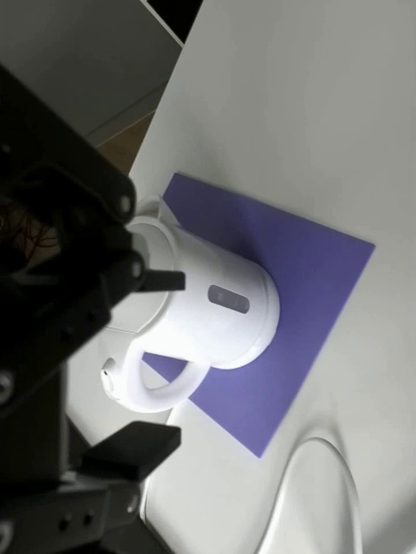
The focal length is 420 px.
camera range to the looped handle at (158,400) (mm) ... 411
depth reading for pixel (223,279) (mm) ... 400
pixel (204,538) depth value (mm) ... 471
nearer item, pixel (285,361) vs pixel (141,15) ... pixel (285,361)
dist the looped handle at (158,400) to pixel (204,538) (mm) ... 187
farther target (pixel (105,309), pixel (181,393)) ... pixel (181,393)
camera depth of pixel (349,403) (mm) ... 421
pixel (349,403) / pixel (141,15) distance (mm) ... 1538
